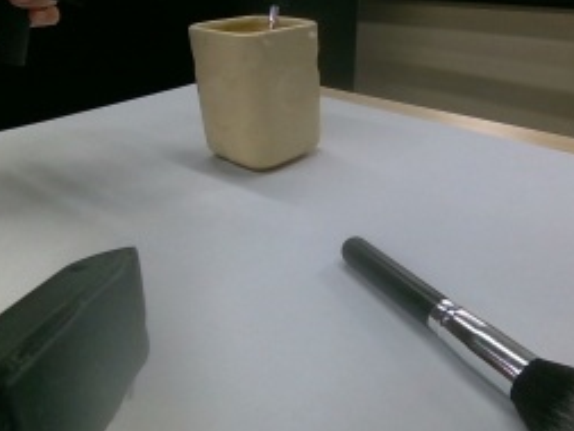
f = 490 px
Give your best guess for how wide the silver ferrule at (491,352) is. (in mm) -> 17 millimetres
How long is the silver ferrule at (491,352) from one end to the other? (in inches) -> 1.8 inches
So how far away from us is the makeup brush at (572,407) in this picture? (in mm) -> 168 millimetres
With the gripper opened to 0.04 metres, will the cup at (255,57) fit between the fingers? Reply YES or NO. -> NO
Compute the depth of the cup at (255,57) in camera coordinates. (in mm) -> 357 millimetres
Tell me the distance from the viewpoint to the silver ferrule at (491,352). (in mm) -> 203 millimetres
